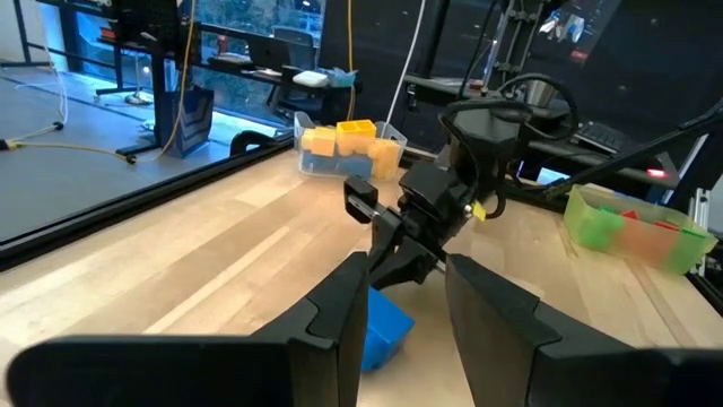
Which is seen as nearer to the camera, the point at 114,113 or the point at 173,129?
the point at 173,129

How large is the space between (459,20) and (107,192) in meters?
2.549

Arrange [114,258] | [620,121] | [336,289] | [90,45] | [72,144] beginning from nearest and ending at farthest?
[336,289] → [114,258] → [72,144] → [620,121] → [90,45]

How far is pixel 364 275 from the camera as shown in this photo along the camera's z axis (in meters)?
0.089

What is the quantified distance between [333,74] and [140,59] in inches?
93.95

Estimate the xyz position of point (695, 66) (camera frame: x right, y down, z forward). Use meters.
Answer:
(2.356, -1.006, 2.584)

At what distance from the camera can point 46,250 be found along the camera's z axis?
0.341m

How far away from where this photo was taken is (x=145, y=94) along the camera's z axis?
139.97 inches

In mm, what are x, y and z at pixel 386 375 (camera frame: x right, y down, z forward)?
(18, 135, 293)

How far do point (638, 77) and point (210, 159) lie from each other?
3307 mm

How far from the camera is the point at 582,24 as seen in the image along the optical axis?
3.844 feet

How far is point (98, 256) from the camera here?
0.352 metres

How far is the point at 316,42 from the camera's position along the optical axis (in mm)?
3167

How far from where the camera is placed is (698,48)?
8.346 ft

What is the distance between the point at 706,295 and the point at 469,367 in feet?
2.128

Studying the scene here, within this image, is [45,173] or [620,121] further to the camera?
[620,121]

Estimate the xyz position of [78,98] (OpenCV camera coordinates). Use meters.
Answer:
(-2.751, -1.040, 3.473)

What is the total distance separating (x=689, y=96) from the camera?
2.656m

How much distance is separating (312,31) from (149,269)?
3.264m

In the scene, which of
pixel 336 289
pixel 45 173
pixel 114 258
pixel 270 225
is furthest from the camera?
pixel 45 173

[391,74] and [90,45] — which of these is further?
[90,45]

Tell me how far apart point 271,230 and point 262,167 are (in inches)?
8.18

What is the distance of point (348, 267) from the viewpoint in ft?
0.307
